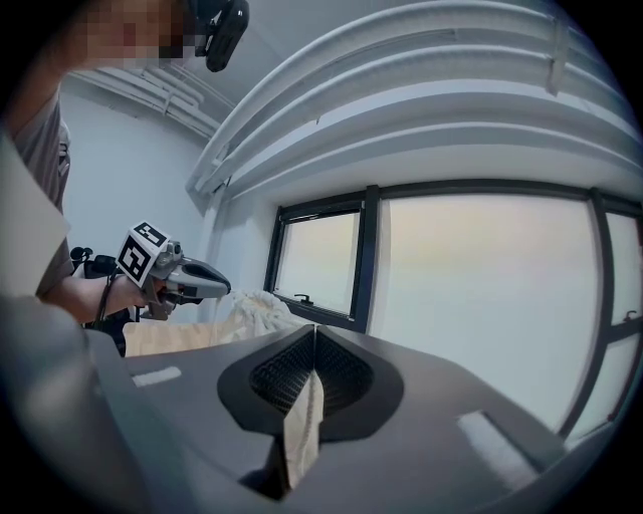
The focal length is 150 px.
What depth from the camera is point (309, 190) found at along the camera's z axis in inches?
42.30

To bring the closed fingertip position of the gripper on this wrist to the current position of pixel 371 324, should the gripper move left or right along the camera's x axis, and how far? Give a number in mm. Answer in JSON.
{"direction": "right", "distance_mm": 301}

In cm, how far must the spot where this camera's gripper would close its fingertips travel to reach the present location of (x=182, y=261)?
26.5

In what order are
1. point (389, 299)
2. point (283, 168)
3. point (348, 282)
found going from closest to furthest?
point (389, 299) < point (348, 282) < point (283, 168)

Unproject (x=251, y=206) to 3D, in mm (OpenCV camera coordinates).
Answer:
(-640, -444, 1294)

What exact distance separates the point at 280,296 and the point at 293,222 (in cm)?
67.2

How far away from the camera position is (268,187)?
117.4 cm

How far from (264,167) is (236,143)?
1204mm

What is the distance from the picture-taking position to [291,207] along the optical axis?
1368 mm

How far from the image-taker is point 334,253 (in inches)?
42.22

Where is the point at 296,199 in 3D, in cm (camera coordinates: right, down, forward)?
(-20.7, -47.1, 124.3)

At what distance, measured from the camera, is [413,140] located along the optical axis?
552 mm

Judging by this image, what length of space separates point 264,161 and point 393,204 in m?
1.032

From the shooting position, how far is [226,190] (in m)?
1.558

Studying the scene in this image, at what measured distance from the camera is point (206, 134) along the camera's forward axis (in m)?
1.367

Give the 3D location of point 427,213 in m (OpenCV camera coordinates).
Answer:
(0.623, -0.241, 0.769)

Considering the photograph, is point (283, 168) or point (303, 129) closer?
point (303, 129)

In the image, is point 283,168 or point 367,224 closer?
point 367,224

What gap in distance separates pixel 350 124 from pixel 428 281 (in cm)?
97.5

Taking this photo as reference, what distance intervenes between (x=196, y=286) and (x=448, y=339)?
3.361 ft

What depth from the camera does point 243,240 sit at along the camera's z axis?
125.7 cm

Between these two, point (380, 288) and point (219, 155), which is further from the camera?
point (219, 155)

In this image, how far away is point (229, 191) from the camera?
158.7 centimetres

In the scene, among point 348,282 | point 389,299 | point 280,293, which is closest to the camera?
point 389,299

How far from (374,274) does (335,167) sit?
655 millimetres

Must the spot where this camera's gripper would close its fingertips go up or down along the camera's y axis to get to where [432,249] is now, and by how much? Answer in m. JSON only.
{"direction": "up", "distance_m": 0.081}

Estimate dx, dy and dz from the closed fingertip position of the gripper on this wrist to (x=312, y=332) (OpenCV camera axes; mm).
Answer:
(1, 2, -7)
